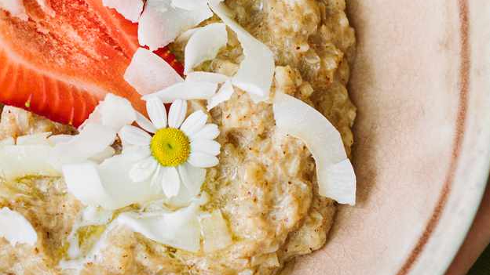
- Let me know the length of the white coconut chip located at 318,146. (Unit: cm) Tell me briefly.
- 3.1 centimetres, roughly.
- Work out how far the strawberry half located at 35,14 is from the porridge in bowl located at 115,88. (Unit: cm) Tell me briefly.
- About 2.6 centimetres.
